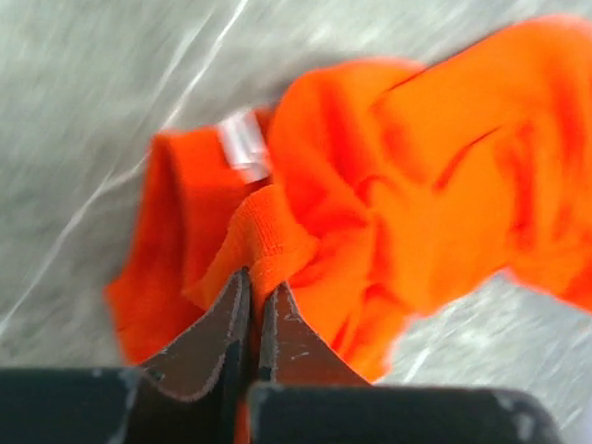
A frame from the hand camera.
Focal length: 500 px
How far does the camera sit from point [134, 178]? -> 21.2 centimetres.
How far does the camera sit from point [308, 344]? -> 9.2 centimetres.
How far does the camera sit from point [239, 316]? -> 10.7 centimetres.
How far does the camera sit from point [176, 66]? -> 21.0 centimetres.
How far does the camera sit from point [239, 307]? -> 11.3 centimetres.
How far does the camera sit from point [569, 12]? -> 39.6 centimetres.
